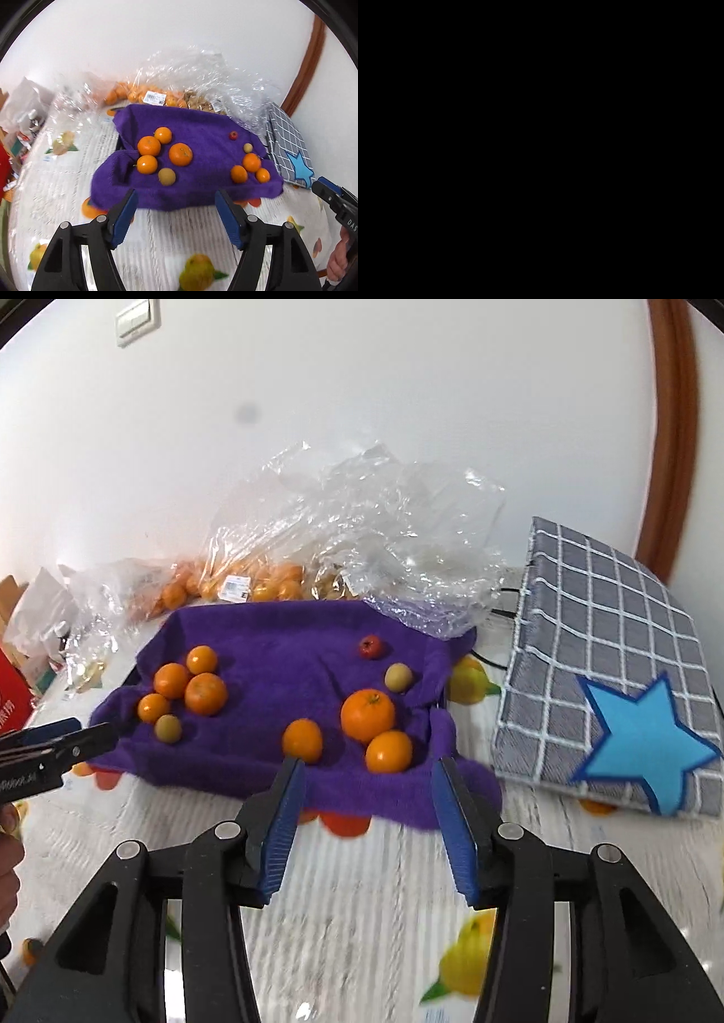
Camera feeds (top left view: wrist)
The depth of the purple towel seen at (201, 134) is thirty-two centimetres.
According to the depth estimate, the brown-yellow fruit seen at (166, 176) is twenty-one centimetres from the camera.
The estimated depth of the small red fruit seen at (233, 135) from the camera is thirty-three centimetres.
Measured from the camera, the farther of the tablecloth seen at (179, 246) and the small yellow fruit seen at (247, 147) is the small yellow fruit.
